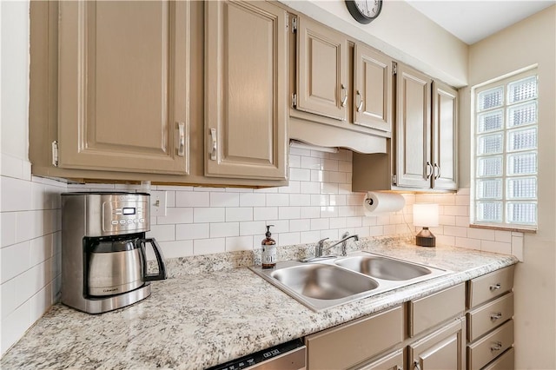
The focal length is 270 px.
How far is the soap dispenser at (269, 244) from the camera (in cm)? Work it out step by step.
Endpoints: (269, 225), (268, 268)
Physical size ~ 23.7 cm
Apparent size = sqrt((269 - 268)**2 + (268 - 225)**2) = 43 px
Distance from the camera = focal length * physical size / apparent size = 270 * 23.7 / 43 = 148.8 cm
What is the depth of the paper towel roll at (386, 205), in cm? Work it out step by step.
Endpoints: (362, 203), (405, 203)
Physical size ~ 30.9 cm
Apparent size = 405 - 362 = 43 px
Distance from the camera = focal length * physical size / apparent size = 270 * 30.9 / 43 = 194.0 cm
